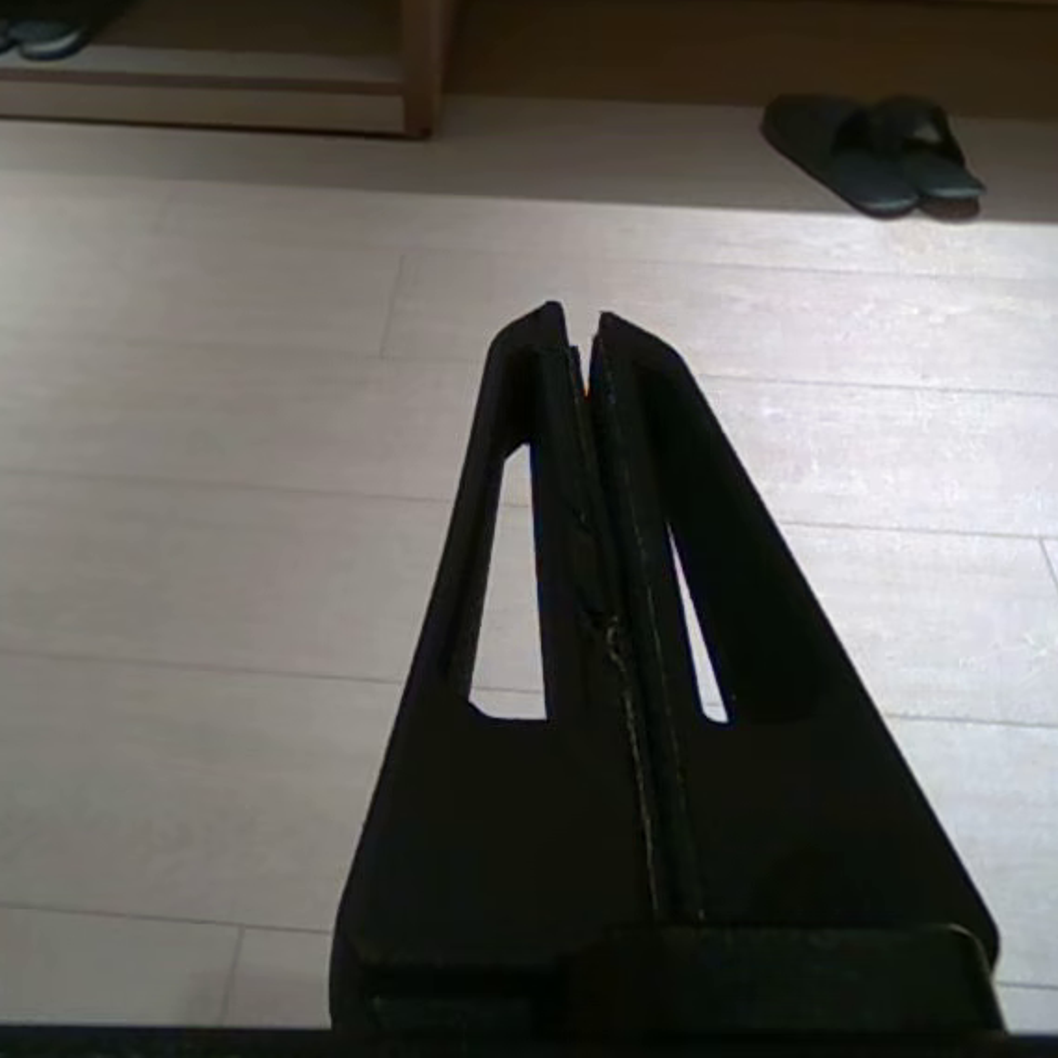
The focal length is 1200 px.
The true width of the slippers is 22 centimeters.
Along the camera's viewing axis, the shoe shelf is 153 centimeters out.
The slippers appears at a camera distance of 147 centimeters.
